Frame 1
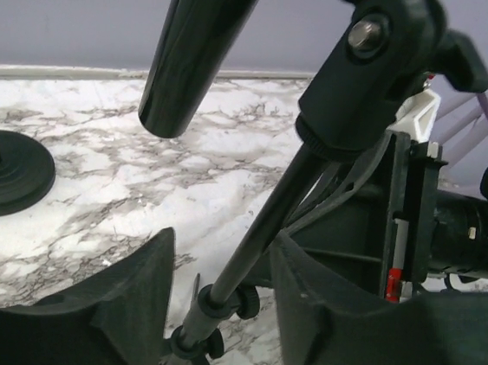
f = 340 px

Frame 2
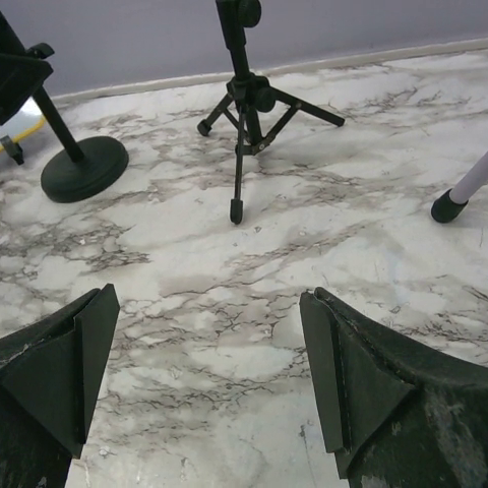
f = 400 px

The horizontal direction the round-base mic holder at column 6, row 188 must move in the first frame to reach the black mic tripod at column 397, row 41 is right.
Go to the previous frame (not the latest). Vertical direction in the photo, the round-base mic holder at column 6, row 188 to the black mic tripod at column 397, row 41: up.
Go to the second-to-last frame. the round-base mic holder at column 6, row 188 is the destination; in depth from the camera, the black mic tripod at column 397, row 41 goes farther
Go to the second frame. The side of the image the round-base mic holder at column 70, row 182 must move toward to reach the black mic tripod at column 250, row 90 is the right.
